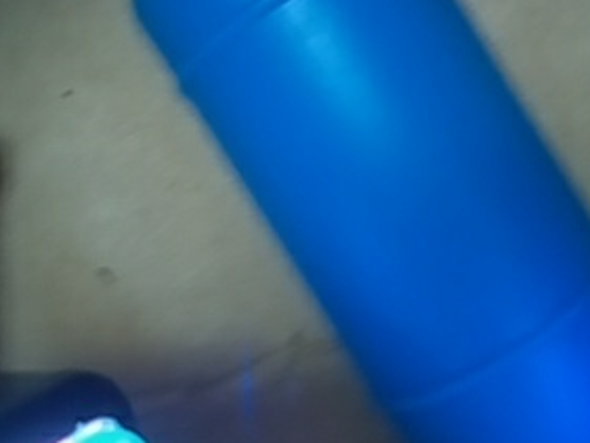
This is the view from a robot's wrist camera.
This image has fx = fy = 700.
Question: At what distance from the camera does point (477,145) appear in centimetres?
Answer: 6.9 centimetres.

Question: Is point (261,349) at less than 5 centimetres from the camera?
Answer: No.

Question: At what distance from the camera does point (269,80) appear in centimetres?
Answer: 6.9 centimetres.

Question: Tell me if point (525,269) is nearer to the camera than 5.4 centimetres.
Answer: No.

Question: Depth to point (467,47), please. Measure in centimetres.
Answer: 7.1 centimetres.

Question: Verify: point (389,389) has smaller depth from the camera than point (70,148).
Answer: Yes.

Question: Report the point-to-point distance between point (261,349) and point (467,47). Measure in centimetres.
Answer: 5.3 centimetres.

